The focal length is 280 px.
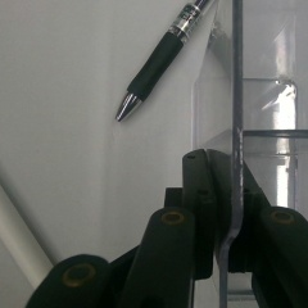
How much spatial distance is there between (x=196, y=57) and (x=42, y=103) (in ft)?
0.30

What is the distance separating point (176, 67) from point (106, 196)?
0.273ft

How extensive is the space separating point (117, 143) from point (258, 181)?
8.3 centimetres

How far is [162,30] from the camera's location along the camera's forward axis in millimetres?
159

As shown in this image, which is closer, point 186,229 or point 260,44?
point 186,229

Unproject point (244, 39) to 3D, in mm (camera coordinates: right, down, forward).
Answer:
(53, -67, 157)

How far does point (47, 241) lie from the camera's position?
0.520 feet

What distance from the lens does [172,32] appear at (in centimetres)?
15.0

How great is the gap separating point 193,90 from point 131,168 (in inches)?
2.22

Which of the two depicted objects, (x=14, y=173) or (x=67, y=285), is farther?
(x=14, y=173)

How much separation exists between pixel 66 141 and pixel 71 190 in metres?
0.03

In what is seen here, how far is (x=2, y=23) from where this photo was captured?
6.41 inches

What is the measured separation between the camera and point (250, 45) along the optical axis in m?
0.16

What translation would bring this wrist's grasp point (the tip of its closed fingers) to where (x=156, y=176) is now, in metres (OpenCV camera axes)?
(-0.018, 0.006, 0.046)

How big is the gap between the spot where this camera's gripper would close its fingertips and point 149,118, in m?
0.06

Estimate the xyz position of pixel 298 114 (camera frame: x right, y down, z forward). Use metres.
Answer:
(0.084, -0.023, 0.155)

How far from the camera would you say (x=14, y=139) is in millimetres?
161

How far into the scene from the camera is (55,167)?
0.16m

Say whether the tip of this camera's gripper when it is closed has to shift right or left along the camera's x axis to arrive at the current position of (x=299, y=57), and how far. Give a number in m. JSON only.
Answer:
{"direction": "right", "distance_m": 0.066}

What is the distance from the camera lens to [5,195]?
15.6cm

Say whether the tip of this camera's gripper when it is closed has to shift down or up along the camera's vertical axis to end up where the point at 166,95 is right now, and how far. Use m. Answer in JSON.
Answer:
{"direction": "up", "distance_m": 0.040}

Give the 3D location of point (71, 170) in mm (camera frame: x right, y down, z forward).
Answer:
(-45, 9, 159)

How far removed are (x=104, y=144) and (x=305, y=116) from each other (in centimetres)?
11.7

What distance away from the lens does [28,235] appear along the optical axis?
0.15 m

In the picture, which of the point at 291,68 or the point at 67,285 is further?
the point at 291,68
